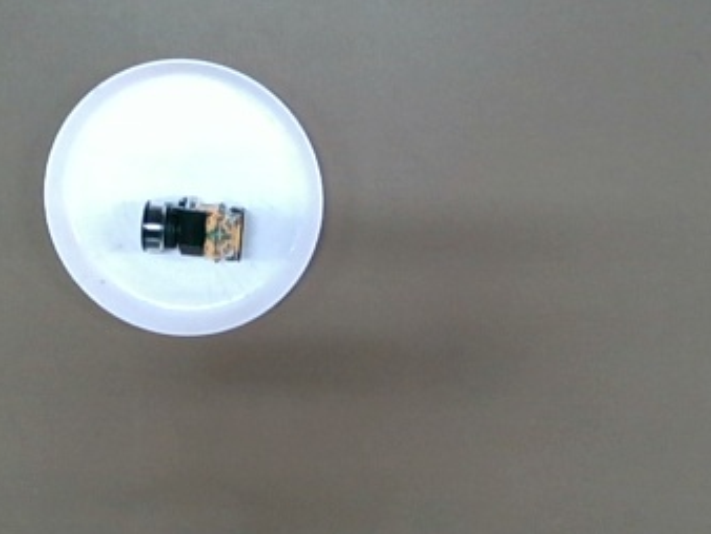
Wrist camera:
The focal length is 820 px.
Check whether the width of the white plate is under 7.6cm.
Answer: nope
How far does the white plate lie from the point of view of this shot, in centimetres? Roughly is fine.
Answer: 54
